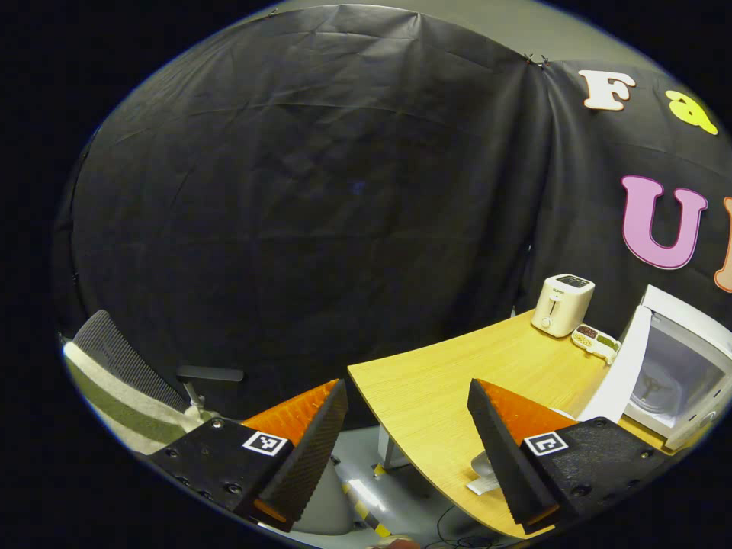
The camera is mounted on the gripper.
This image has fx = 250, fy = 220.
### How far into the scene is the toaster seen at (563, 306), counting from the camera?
49.5 cm

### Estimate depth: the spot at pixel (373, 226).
58.7 cm

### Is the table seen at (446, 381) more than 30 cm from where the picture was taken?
Yes

